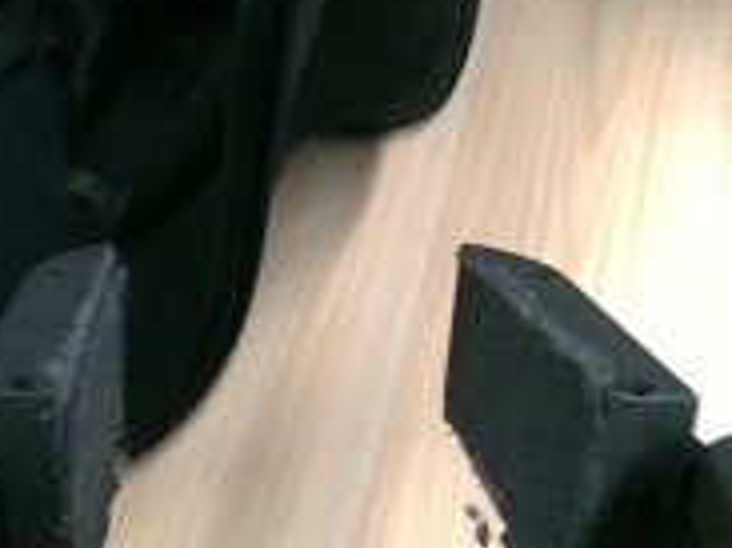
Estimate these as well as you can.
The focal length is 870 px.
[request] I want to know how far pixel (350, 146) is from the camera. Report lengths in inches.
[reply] 10.6 in
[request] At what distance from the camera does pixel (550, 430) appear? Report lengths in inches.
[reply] 3.4 in
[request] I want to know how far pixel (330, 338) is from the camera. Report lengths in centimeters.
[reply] 22.9 cm
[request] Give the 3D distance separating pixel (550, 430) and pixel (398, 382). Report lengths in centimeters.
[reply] 13.8 cm
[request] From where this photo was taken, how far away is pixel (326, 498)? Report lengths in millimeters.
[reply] 204 mm
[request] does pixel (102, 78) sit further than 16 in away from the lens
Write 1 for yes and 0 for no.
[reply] 0
